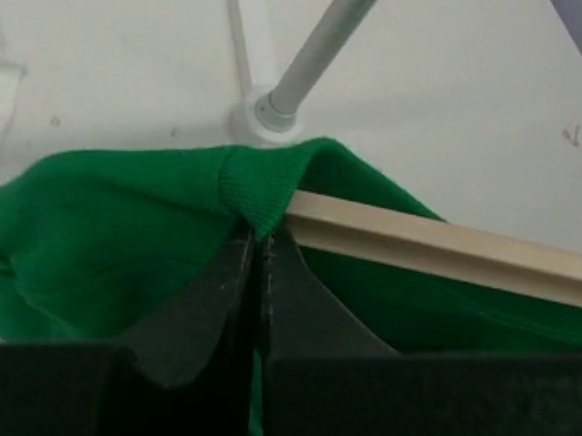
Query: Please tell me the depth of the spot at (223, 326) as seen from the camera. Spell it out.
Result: four inches
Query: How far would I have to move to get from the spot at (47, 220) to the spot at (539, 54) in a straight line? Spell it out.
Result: twenty-eight inches
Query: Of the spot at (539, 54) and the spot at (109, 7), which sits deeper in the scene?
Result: the spot at (539, 54)
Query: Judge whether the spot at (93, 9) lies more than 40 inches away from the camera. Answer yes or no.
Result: no
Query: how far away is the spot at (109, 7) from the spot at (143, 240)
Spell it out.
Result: seventeen inches
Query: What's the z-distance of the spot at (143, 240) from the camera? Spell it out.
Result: seven inches
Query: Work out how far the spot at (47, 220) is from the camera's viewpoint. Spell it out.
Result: seven inches
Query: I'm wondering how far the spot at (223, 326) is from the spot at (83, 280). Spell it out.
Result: four inches
